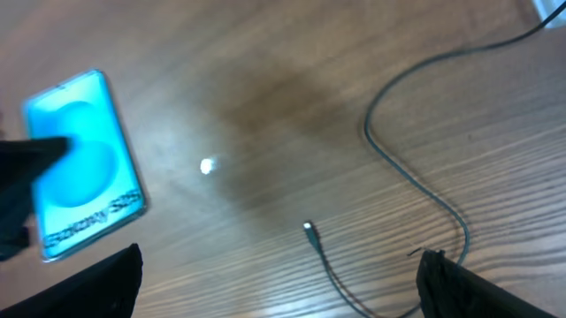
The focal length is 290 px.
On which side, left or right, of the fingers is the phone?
left
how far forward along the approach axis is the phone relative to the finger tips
~8.9 cm
